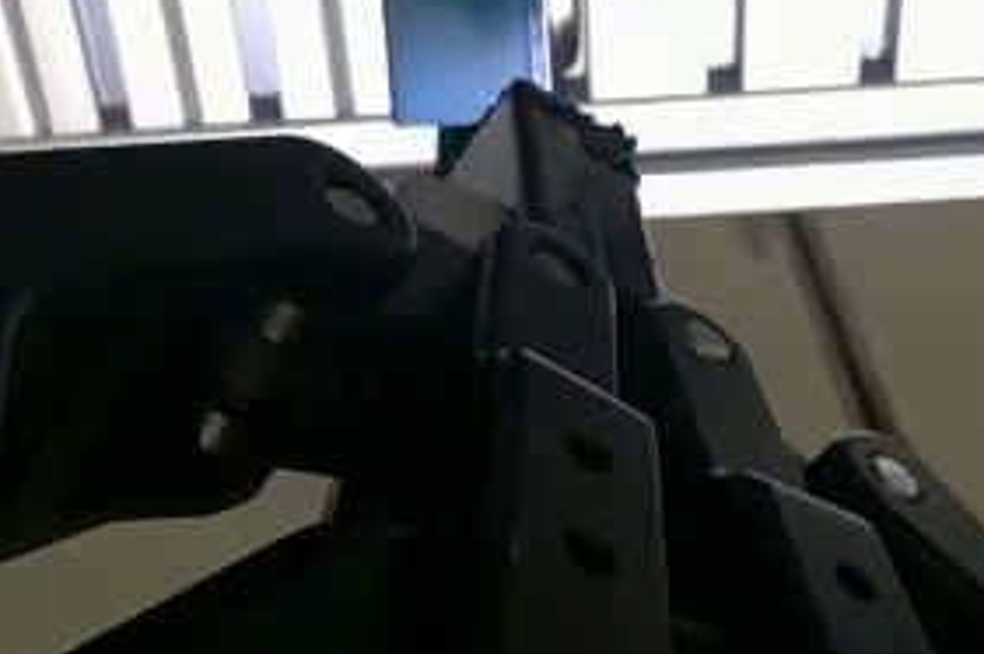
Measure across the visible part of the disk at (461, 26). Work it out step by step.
Real span ≈ 1.9 cm
Edges: (391, 32), (538, 21)
Apparent span = √((538 − 391)² + (32 − 21)²) = 147 px
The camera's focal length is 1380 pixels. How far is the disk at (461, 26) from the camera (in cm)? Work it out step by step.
Depth = focal length × real span / apparent span = 1380 × 1.9 / 147 = 17.8 cm
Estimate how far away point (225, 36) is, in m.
0.349
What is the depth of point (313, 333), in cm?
10.0
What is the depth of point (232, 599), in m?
0.076
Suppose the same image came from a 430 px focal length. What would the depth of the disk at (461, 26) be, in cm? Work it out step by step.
Depth = focal length × real span / apparent span = 430 × 1.9 / 147 = 5.6 cm
